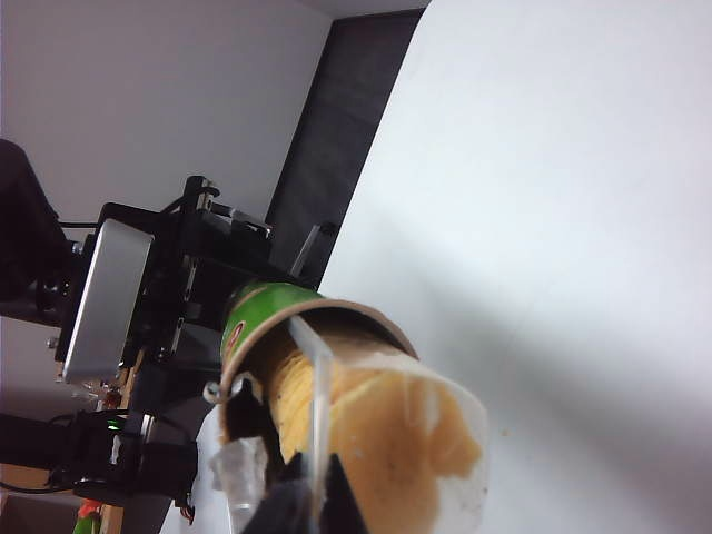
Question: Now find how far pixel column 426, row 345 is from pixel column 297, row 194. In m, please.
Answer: Best guess: 2.708 m.

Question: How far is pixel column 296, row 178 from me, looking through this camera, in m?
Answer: That's 3.125 m.

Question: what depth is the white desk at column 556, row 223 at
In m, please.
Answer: The white desk at column 556, row 223 sits about 0.300 m away.

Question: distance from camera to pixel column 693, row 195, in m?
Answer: The camera is 0.232 m from pixel column 693, row 195.

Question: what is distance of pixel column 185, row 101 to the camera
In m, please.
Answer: Maybe 2.894 m.

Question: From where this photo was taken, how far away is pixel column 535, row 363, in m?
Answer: It's about 0.285 m away.

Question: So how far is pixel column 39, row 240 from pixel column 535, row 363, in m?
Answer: My estimate is 0.293 m.

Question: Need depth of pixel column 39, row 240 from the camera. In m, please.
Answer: Close to 0.294 m.

